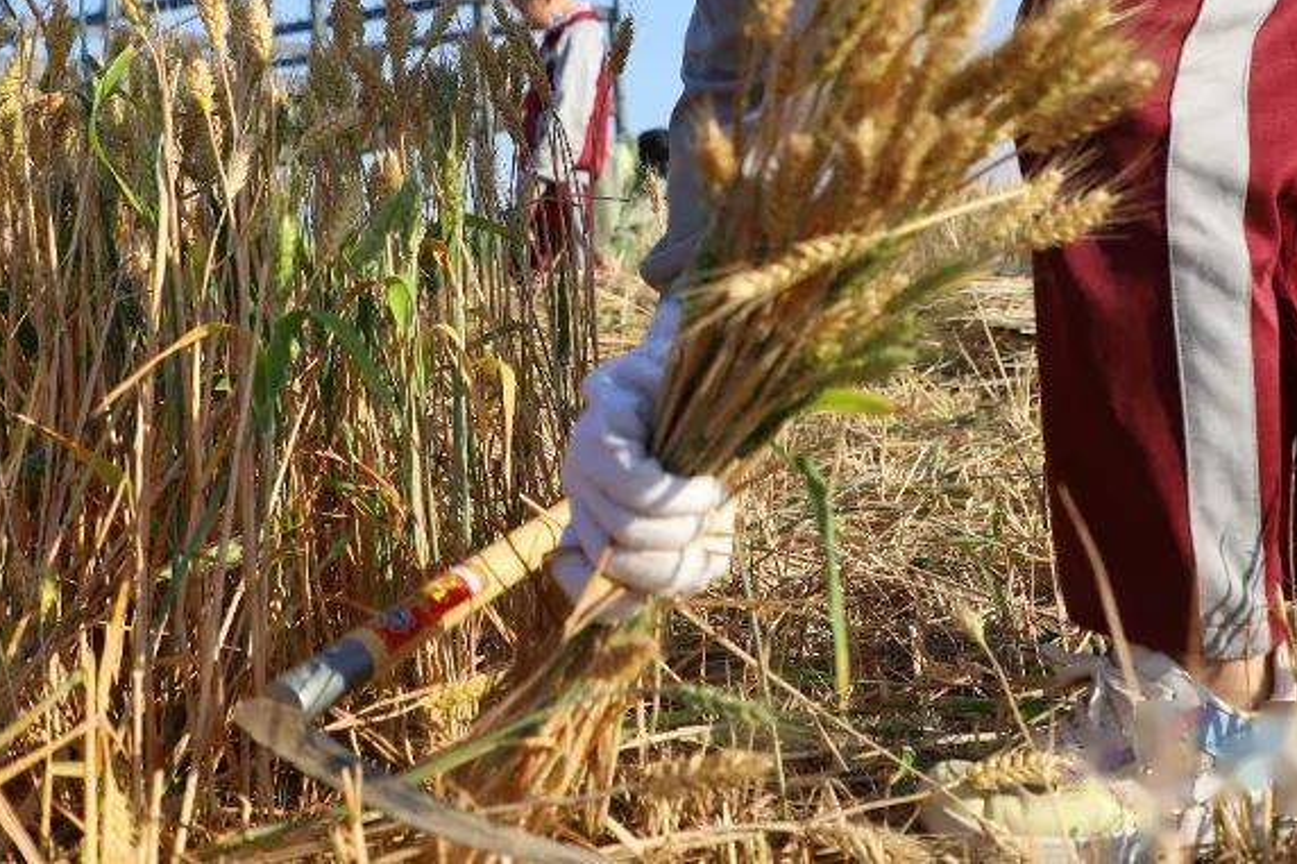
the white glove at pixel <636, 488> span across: 0.3 feet
